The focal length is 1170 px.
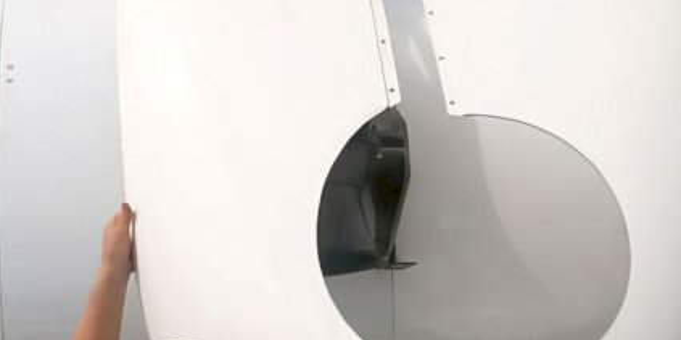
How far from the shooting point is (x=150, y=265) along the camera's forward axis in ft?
8.60

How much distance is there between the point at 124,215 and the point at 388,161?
60 centimetres

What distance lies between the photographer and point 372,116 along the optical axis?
2402 mm

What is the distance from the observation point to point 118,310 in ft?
8.71

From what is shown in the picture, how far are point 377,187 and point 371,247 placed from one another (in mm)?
132

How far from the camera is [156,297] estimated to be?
8.59 ft

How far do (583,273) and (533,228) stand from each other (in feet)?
0.47

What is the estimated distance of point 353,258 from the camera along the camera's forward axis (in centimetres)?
255

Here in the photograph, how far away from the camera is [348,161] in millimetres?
2630

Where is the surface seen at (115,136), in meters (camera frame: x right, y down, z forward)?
(-0.57, -0.09, 3.08)

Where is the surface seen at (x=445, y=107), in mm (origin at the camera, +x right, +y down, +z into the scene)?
(228, -137, 2542)

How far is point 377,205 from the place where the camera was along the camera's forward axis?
8.51 feet

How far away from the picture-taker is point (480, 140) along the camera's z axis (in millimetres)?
2531

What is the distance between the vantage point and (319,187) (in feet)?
7.86

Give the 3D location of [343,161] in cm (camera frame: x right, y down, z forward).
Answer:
(1, -2, 263)
